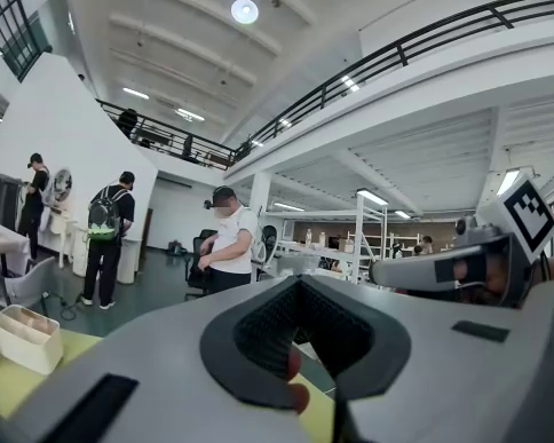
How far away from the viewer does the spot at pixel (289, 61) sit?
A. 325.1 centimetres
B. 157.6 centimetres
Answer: A
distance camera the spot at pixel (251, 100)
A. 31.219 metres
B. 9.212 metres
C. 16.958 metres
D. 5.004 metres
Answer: D
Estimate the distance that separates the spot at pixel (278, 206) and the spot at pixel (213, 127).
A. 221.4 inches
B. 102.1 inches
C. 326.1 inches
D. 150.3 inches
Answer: A
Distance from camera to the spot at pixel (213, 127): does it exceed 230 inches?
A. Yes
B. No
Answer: A
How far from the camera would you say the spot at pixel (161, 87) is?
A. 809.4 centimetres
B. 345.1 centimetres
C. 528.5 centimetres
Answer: C
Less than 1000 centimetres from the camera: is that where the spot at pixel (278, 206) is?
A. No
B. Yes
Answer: B
